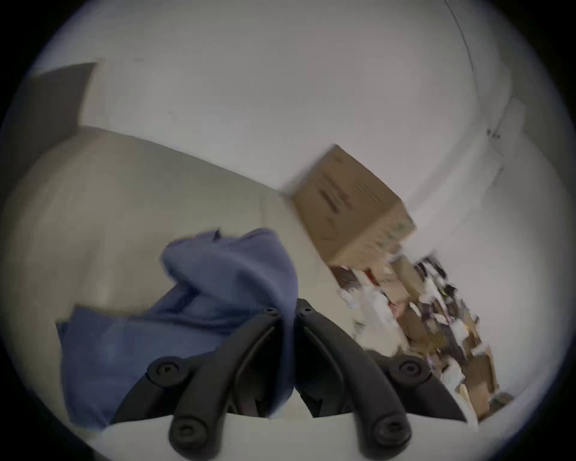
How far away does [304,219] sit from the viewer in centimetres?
104.2

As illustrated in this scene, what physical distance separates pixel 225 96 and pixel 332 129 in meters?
0.651

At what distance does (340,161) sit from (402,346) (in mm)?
1254

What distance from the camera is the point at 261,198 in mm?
928

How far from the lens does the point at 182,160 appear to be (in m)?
0.689

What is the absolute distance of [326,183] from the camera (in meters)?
0.987

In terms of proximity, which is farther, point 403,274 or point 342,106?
point 403,274

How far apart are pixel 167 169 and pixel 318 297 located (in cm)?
82.5

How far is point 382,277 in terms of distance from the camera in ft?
3.963

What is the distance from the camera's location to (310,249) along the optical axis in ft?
2.857

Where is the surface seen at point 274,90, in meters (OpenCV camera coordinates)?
(-0.068, -0.705, 0.663)

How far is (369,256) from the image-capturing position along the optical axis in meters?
0.994

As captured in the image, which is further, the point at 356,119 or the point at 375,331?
the point at 356,119

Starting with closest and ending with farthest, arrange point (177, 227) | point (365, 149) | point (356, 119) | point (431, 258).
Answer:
1. point (177, 227)
2. point (356, 119)
3. point (365, 149)
4. point (431, 258)

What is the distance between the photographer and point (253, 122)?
76.3 centimetres

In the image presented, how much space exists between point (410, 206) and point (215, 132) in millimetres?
2093

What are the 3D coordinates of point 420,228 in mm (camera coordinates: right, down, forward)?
(1853, -43, 1932)

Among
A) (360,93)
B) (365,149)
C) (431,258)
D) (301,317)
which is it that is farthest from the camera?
(431,258)

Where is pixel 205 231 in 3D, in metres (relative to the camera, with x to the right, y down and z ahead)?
(-0.266, 0.000, 0.512)

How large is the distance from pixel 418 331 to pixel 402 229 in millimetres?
984

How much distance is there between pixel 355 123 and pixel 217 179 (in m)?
0.908

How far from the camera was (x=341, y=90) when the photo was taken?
72.4cm

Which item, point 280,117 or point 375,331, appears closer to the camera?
point 375,331
